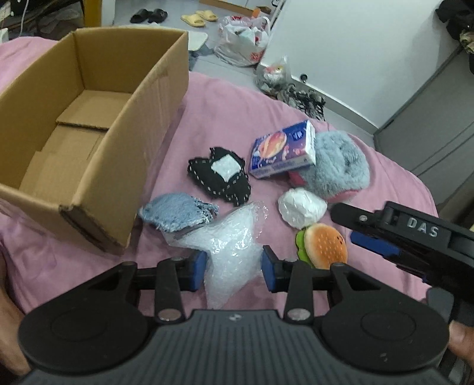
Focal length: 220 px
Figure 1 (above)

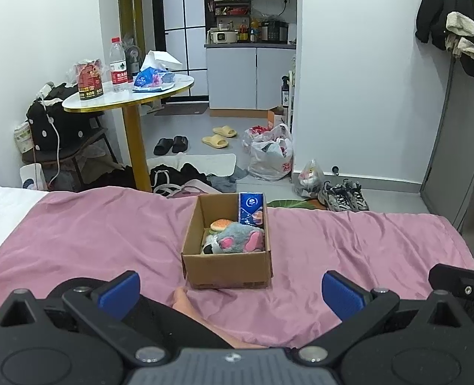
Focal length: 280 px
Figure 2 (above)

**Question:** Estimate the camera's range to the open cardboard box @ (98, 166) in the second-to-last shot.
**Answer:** roughly 8.7 cm

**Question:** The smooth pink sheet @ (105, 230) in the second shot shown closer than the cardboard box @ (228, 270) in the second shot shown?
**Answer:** nope

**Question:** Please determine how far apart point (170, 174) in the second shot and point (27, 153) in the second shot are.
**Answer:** roughly 85.8 cm

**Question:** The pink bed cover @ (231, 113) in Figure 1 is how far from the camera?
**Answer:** roughly 26.8 cm

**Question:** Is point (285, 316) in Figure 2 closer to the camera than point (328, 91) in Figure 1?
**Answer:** yep

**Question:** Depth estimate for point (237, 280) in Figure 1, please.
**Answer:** roughly 13.7 cm

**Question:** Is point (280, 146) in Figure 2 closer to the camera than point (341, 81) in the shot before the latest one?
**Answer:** nope

